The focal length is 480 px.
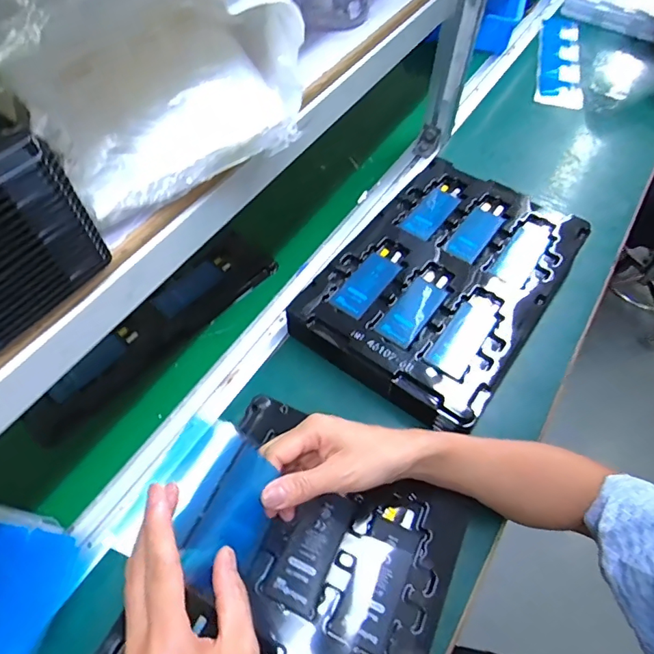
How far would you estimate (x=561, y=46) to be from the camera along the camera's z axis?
90.5 cm

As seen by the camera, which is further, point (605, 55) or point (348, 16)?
point (605, 55)

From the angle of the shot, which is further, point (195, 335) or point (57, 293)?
point (195, 335)

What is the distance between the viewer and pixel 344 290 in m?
0.551

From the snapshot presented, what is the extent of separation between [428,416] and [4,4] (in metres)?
0.465

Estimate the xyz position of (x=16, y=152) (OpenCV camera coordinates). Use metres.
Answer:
(-0.162, -0.091, 0.249)

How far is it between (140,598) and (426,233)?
1.573 ft

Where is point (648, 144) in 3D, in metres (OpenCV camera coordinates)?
(0.500, -0.284, 0.745)

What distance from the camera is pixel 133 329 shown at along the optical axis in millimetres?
569

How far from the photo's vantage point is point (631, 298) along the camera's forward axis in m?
1.341

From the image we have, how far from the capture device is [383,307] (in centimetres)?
53.7

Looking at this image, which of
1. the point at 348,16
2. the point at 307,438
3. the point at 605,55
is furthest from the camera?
the point at 605,55

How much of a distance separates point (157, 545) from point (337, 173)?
61.0 cm

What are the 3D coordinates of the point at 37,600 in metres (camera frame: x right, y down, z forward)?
(-0.235, 0.223, 0.389)

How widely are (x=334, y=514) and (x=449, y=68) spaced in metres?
0.587

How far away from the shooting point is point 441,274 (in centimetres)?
56.6

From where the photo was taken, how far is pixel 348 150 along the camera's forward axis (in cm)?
72.9

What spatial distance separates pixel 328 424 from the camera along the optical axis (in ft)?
1.218

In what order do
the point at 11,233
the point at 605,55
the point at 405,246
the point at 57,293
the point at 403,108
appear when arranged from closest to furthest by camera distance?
the point at 11,233
the point at 57,293
the point at 405,246
the point at 403,108
the point at 605,55

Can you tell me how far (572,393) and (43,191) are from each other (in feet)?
4.923

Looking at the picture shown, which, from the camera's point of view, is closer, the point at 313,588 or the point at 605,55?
the point at 313,588

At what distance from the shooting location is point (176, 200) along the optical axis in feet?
1.182

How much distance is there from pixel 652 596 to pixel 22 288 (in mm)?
471
